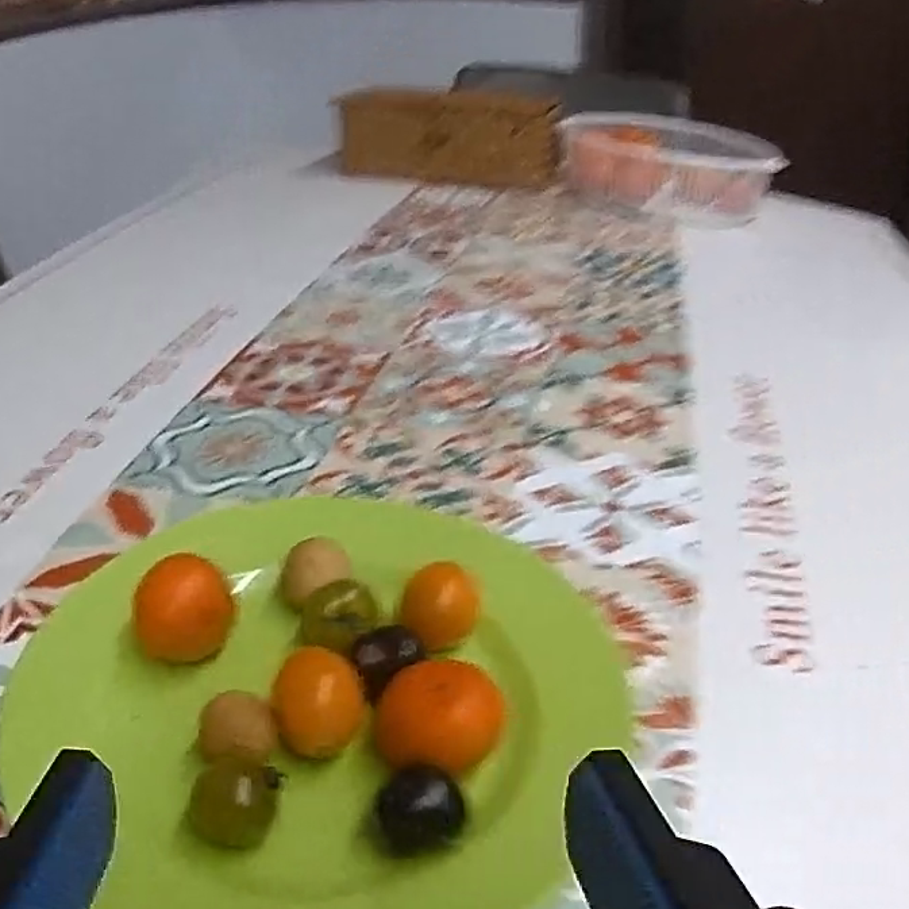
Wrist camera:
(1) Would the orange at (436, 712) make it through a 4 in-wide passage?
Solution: yes
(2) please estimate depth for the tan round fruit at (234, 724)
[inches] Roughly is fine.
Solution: 10
